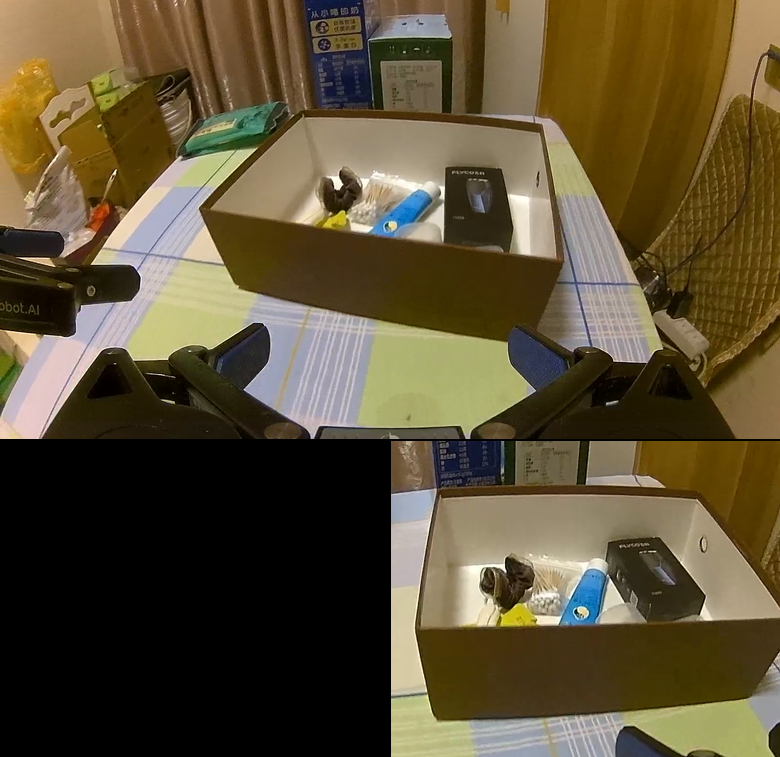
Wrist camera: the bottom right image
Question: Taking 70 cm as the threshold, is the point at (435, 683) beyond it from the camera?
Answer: no

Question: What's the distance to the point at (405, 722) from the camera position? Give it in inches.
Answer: 14 in

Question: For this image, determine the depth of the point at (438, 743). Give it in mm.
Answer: 345 mm

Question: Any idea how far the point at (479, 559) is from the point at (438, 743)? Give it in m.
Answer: 0.27 m

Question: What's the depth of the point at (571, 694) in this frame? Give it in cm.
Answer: 37 cm

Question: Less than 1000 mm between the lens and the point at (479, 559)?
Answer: yes

